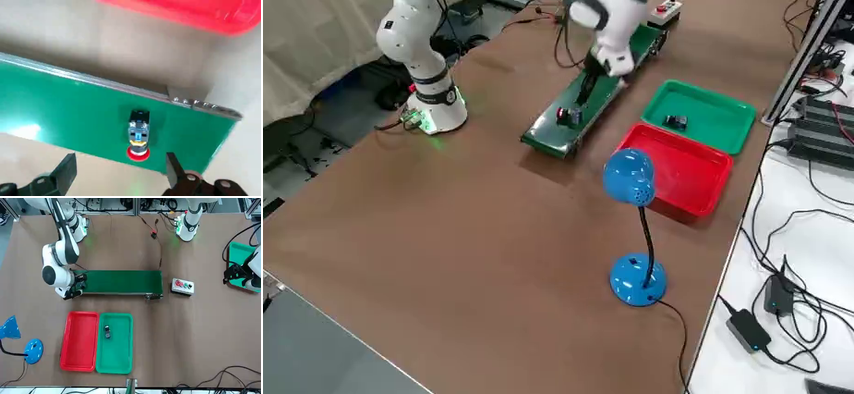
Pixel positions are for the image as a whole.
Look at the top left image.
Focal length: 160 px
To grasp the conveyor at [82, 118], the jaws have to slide left.
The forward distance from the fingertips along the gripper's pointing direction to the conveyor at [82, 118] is 11 cm.
